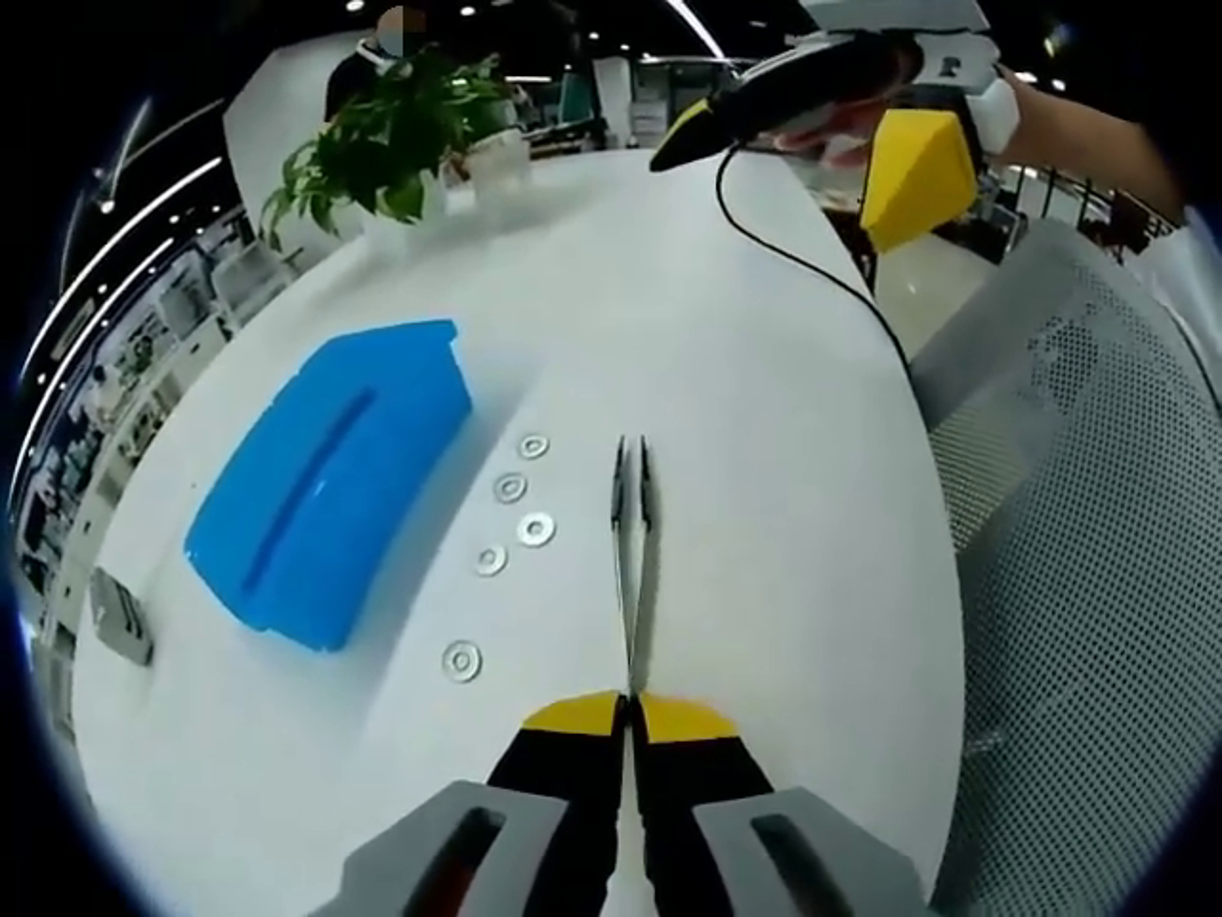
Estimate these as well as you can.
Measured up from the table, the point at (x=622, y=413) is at 0.0 cm.
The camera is 13.8 cm above the table.
